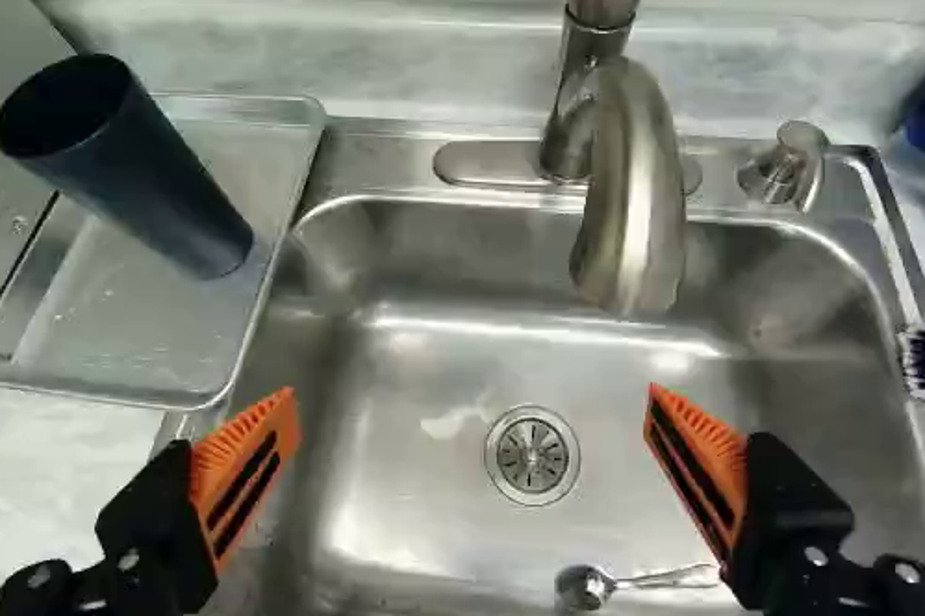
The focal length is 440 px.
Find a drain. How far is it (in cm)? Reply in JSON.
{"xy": [531, 453], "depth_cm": 54.0}
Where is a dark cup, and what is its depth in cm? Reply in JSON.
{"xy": [126, 175], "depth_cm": 28.1}
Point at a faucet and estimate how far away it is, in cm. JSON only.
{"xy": [608, 128], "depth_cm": 20.2}
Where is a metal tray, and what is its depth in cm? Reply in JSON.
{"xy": [93, 320], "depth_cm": 39.1}
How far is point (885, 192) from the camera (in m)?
0.420
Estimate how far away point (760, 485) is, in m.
0.117
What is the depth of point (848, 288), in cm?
39.6
